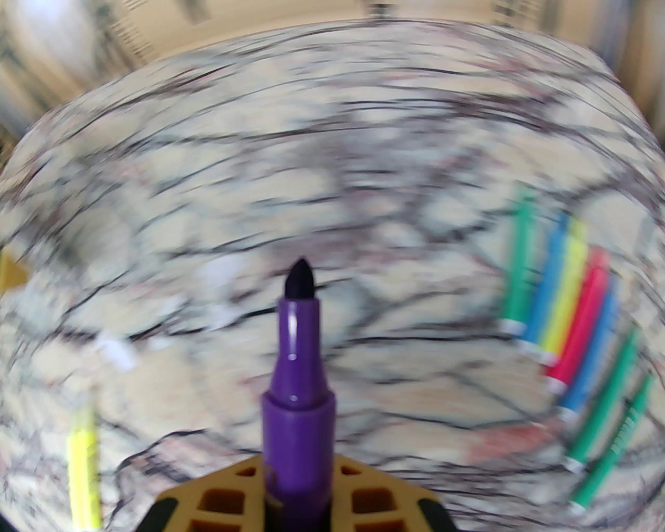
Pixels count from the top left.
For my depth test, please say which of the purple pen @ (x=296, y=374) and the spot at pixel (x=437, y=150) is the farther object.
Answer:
the spot at pixel (x=437, y=150)
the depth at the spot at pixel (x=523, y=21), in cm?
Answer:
around 33.1 centimetres
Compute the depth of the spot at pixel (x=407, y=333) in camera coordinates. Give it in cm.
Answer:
around 21.3 centimetres
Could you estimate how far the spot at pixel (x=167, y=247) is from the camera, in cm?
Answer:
around 28.3 centimetres
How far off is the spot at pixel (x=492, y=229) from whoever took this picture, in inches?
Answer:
around 8.9 inches
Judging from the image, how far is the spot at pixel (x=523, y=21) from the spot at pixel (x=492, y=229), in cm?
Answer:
around 41.9 centimetres
